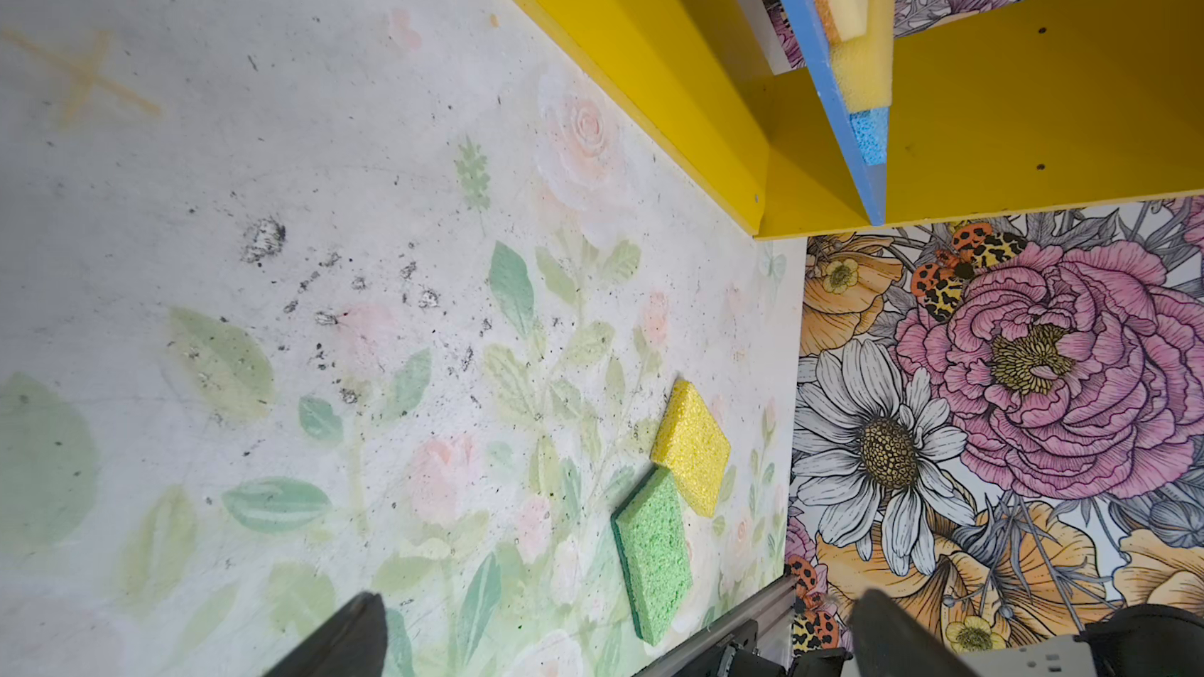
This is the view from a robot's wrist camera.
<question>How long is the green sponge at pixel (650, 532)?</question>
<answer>0.121 m</answer>
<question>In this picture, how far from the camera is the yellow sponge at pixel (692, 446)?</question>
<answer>0.441 m</answer>
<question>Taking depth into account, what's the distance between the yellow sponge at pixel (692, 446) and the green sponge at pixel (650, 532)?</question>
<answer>0.093 m</answer>
